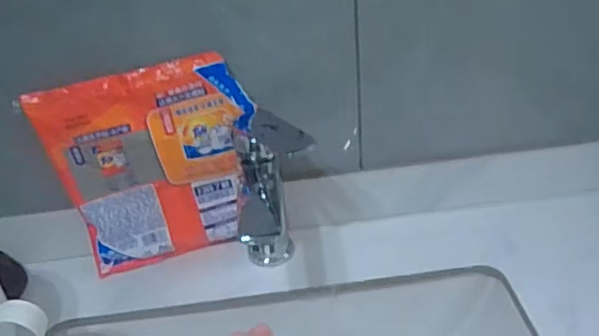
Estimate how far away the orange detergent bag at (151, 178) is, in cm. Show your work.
Endpoints: (51, 163), (256, 107)
True span ≈ 20.7 cm
Span in pixels = √((256 − 51)² + (163 − 107)²) = 213 px
Focal length ≈ 580 px
Depth = focal length × true span / span in pixels = 580 × 20.7 / 213 = 56.4 cm
